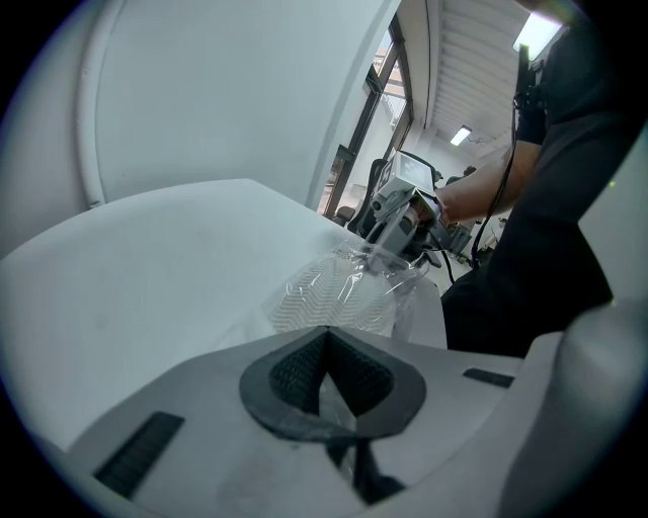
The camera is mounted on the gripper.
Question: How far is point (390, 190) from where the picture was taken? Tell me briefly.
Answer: Roughly 21.1cm.

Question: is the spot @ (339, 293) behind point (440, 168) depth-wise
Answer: No

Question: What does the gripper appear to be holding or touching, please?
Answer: It appears to be touching a clear plastic wrapper or bag with a zigzag-patterned item in it.

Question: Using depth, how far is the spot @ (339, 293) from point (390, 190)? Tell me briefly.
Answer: Approximately 17.1cm.

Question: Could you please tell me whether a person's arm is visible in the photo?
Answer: Yes, a person's arm is visible on the right side.

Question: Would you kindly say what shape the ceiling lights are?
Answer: Rectangular

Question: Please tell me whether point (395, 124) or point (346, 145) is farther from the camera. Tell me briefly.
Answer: Point (395, 124) is the farther one.

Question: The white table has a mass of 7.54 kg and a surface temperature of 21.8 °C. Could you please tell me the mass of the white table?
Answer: 7.54 kg

